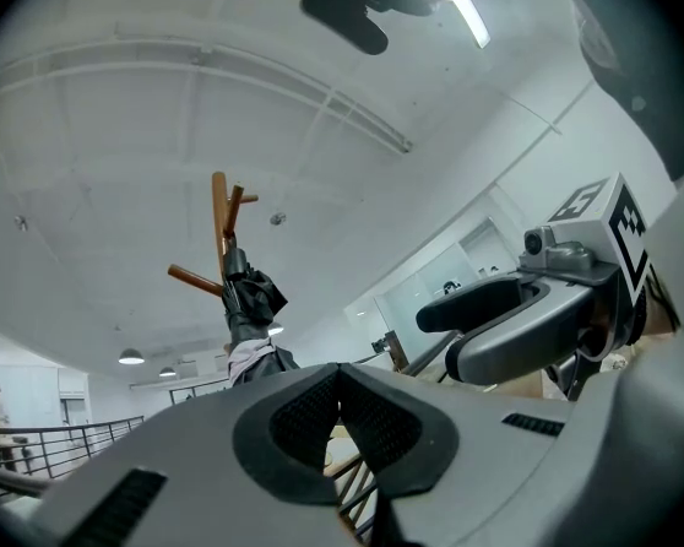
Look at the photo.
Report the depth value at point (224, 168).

184.8 centimetres.

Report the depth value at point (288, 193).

258.2 centimetres.

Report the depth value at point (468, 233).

410.2 centimetres.

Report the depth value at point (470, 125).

190.3 centimetres.

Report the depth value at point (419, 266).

479.1 centimetres.

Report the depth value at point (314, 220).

329.9 centimetres.

